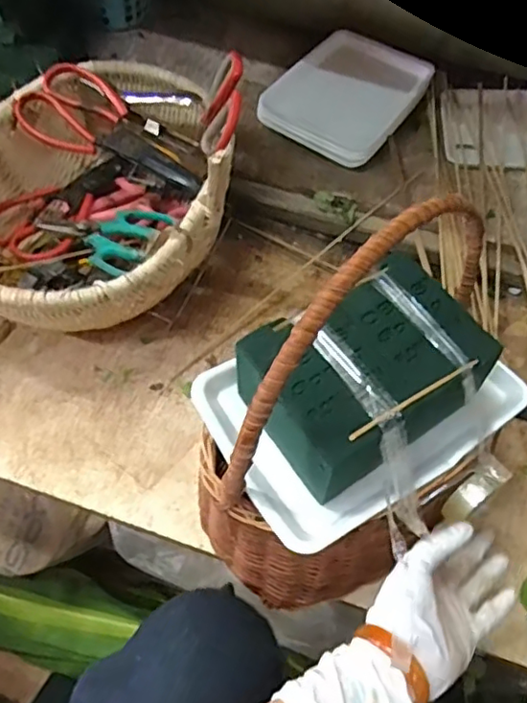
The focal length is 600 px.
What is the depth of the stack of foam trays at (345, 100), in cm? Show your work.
Opposite edges: (256, 115), (434, 67)
Actual size ≈ 25.3 cm
Size in the image = √((434 - 256)² + (115 - 67)²) = 184 px
Depth = focal length × actual size / size in the image = 600 × 25.3 / 184 = 82.5 cm
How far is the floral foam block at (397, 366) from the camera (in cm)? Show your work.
Opposite edges: (266, 434), (454, 298)
Actual size ≈ 16.6 cm
Size in the image = √((454 - 266)² + (434 - 298)²) = 232 px
Depth = focal length × actual size / size in the image = 600 × 16.6 / 232 = 42.9 cm
